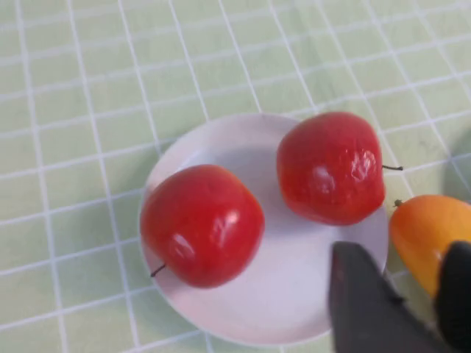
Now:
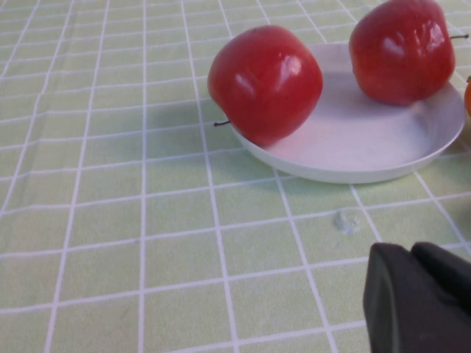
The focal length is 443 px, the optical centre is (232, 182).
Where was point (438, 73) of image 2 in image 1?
[365, 206]
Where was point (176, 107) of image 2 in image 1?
[85, 213]
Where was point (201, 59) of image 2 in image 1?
[104, 117]
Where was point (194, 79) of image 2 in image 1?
[101, 158]
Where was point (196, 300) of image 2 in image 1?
out of view
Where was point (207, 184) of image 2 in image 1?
[132, 345]
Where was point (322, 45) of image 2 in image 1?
[245, 115]
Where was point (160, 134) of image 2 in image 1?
[71, 263]
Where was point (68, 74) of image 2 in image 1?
out of view
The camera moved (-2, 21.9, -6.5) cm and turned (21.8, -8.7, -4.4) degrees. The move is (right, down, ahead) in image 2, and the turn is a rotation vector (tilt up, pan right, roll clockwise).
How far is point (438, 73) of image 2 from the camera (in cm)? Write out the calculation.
In image 1: (365, 206)
Lens distortion: small
Corrected for the turn = (365, 206) rotated by (-21.8, 8.7, 4.4) degrees = (453, 411)
Parallax in y = 411 − 73 = 338 px
Pixels from centre = 411 − 182 = 229 px
Depth = (focal length × move down − pixels from centre × move ahead) / parallax = (443 × 21.9 − 229 × (-6.5)) / 338 = (9701.7 − (-1488.5)) / 338 = 11190.2 / 338 = 33.1 cm
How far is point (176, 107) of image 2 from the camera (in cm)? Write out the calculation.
In image 1: (85, 213)
Lens distortion: small
Corrected for the turn = (85, 213) rotated by (-21.8, 8.7, 4.4) degrees = (138, 381)
Parallax in y = 381 − 107 = 274 px
Pixels from centre = 381 − 182 = 199 px
Depth = (focal length × move down − pixels from centre × move ahead) / parallax = (443 × 21.9 − 199 × (-6.5)) / 274 = (9701.7 − (-1293.5)) / 274 = 10995.2 / 274 = 40.1 cm
